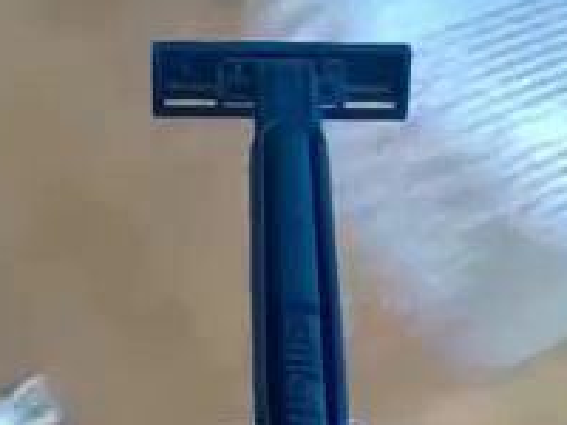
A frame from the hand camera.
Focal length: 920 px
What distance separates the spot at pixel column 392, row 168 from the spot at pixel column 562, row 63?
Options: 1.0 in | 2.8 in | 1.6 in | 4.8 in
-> 4.8 in
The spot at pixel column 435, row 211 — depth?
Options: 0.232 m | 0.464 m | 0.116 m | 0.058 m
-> 0.232 m
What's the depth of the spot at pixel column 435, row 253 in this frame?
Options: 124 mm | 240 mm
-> 240 mm
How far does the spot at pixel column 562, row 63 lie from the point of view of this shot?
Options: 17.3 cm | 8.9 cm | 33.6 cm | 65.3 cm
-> 33.6 cm
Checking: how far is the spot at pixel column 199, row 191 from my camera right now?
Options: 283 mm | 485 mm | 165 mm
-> 283 mm
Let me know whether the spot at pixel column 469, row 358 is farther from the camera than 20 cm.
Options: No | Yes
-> Yes
